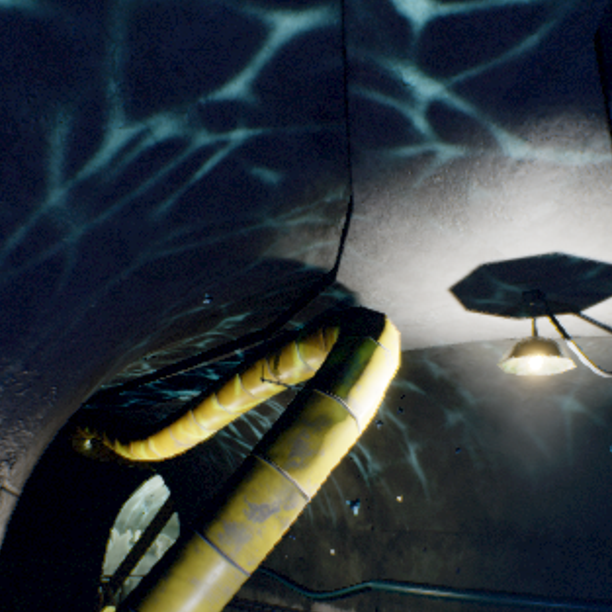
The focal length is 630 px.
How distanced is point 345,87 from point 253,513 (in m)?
2.04

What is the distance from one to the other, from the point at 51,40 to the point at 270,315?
3.35 meters

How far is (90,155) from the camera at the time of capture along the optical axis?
245cm

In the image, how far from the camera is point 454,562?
6.33m

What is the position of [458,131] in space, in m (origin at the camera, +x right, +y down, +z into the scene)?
(0.64, -0.71, 2.71)

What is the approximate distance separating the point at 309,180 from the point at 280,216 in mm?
326

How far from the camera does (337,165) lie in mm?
3155

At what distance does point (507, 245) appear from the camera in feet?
11.8

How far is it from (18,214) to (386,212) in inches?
69.9

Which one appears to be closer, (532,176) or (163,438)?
(532,176)

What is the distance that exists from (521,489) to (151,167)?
497 centimetres

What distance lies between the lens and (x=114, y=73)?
2245 mm

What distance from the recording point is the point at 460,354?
560cm

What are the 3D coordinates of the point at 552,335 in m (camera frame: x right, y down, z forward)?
(1.95, 0.25, 4.91)

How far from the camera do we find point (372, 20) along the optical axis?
2.21 m

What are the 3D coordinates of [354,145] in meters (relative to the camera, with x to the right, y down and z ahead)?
(0.22, -0.69, 2.85)

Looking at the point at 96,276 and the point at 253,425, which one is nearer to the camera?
the point at 96,276

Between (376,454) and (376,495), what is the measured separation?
0.58m

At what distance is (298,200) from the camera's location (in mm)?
3382

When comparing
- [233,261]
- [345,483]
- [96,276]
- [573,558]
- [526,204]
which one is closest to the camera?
[96,276]

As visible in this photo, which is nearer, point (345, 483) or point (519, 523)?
point (519, 523)

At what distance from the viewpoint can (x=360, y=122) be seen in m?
2.70

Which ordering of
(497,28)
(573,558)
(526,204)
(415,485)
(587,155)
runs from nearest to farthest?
(497,28) → (587,155) → (526,204) → (573,558) → (415,485)
